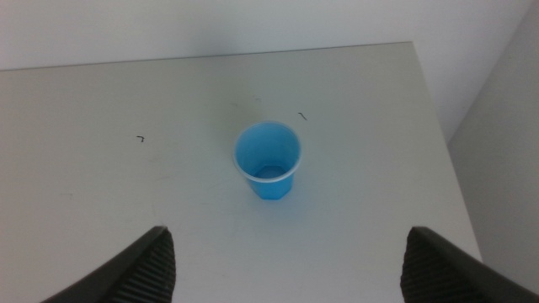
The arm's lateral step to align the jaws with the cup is 0.011 metres to the left.
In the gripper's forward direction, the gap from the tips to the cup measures 0.309 metres.
